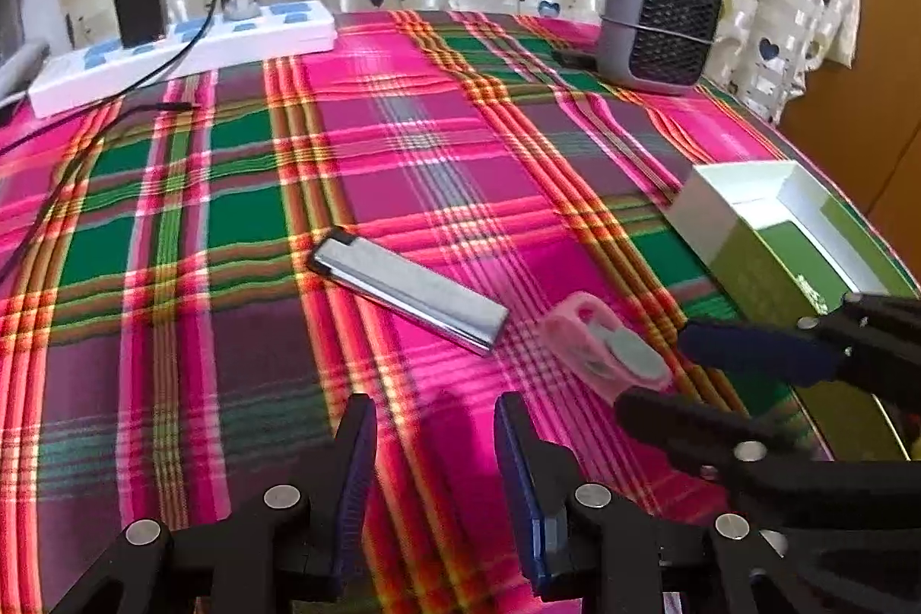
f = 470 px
- If the wrist camera were aimed at the pink-cased small gadget, which way should it pan to aim at the white power strip, left or right?
= left
- Sweeping your eyes across this photo in one direction, from which side, left or right, should you start so that the white power strip is seen before the pink-cased small gadget?
= left
- Suppose a camera move to centre the grey mini fan heater is too large. Which side of centre will the grey mini fan heater end up on, left or right?
= left
- A person stands in front of the camera, facing it. Which of their hands, right or left, is farther from the grey mini fan heater?
= right
- After turning the picture upside down, would the white power strip end up nearer the bottom edge than the pink-cased small gadget?
= yes
- Suppose a radar at the camera lens pinged once. Would the echo off the white power strip arrive after the echo off the pink-cased small gadget?
= yes
